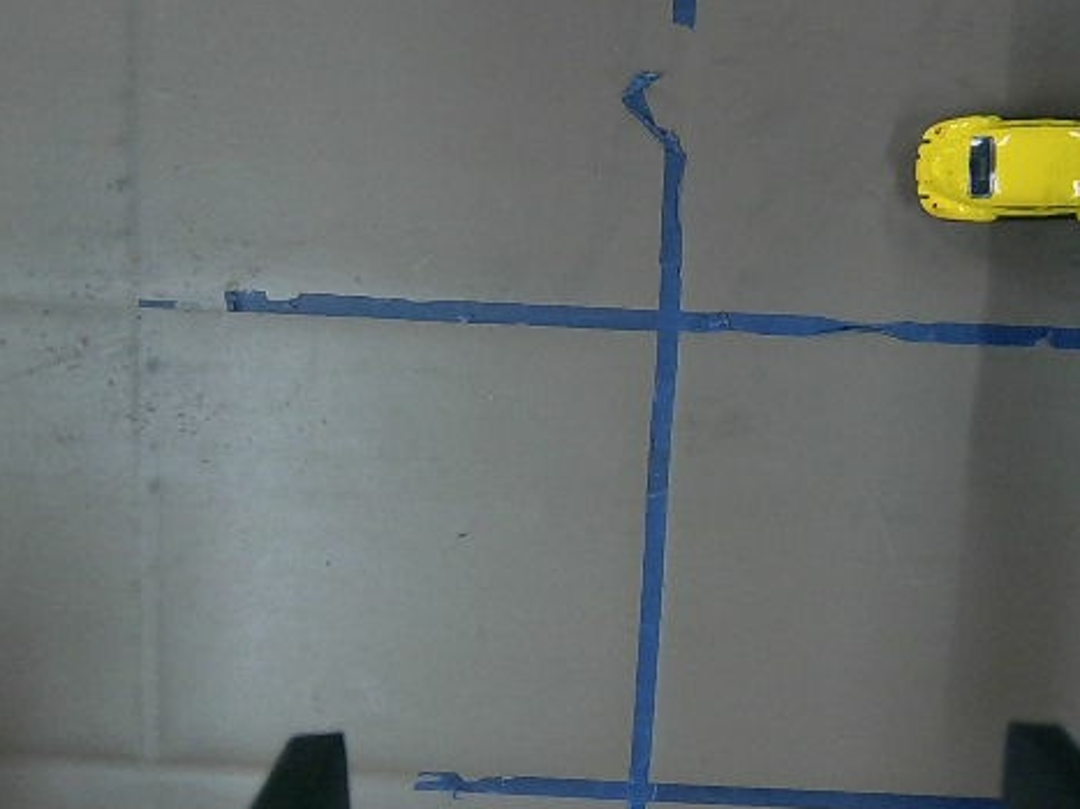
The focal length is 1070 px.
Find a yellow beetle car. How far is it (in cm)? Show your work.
Pixel: (988, 167)
Endpoints: (1037, 121), (1037, 216)
Size in pixels = 216 - 121 = 95 px
Actual size ≈ 4.1 cm
Distance from the camera = focal length × actual size / size in pixels = 1070 × 4.1 / 95 = 46.2 cm
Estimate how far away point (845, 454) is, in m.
0.516
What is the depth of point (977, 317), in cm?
50.6
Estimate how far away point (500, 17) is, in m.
0.486
